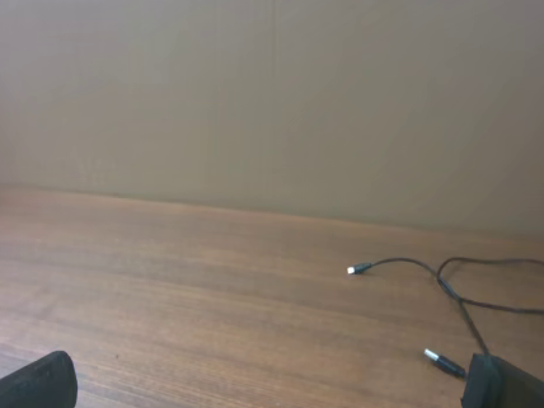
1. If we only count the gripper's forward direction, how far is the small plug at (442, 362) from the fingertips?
201 millimetres.
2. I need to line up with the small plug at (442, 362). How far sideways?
142 millimetres right.
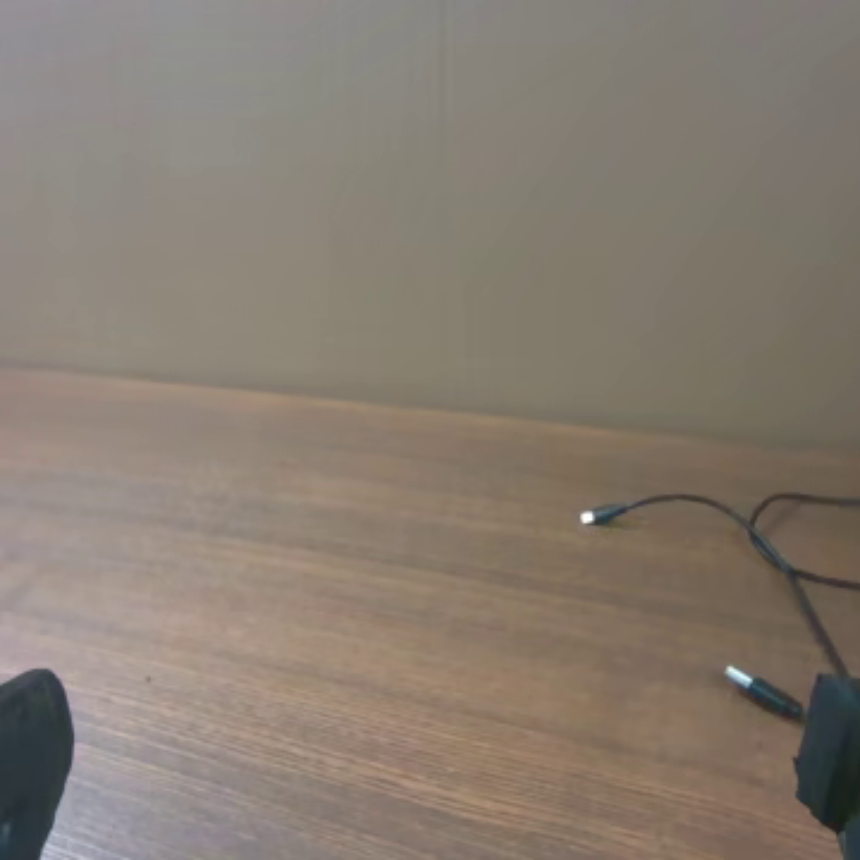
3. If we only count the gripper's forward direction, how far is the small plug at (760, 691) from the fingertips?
201 millimetres.
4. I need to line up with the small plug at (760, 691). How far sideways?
142 millimetres right.
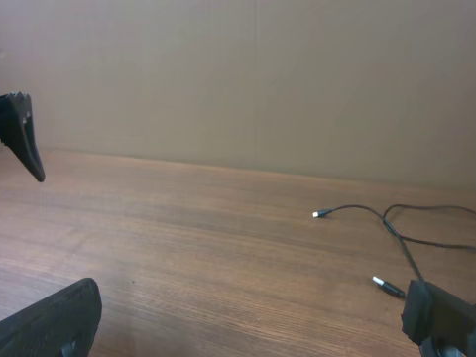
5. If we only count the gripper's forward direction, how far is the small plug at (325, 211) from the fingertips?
367 millimetres.
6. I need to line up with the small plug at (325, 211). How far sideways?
104 millimetres right.
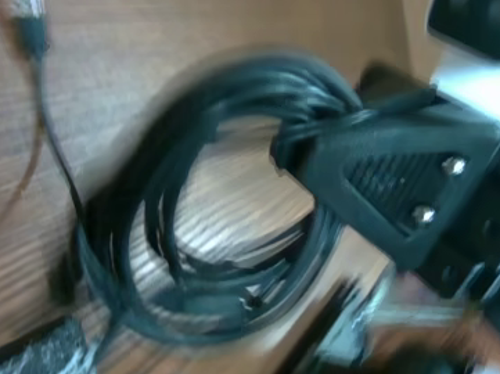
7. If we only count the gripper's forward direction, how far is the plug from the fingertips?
185 millimetres.
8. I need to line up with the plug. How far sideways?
151 millimetres left.
